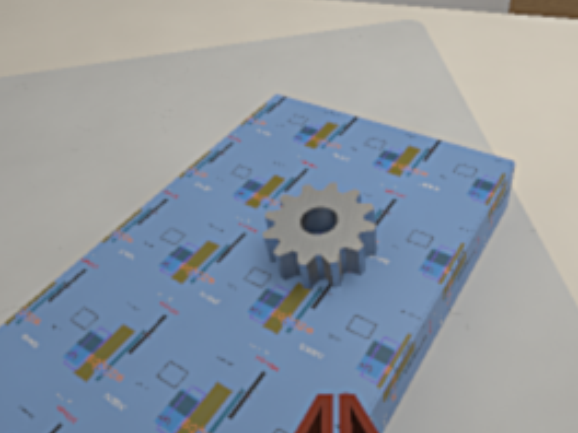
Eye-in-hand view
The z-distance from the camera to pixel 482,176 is 24.4 cm.
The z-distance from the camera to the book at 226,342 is 20.4 cm.
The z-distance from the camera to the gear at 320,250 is 20.7 cm.
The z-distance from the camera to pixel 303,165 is 27.2 cm.
